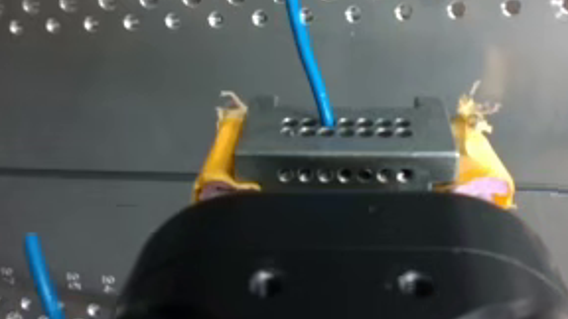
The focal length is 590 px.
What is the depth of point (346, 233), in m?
0.079
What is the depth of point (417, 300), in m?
0.070
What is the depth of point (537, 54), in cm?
22.1
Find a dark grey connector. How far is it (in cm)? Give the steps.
Pixel: (342, 158)
Endpoints: (239, 144), (454, 144)
Size in the image = 454 - 239 = 215 px
True size ≈ 4.1 cm
Distance from the camera = focal length * true size / size in the image = 590 * 4.1 / 215 = 11.3 cm
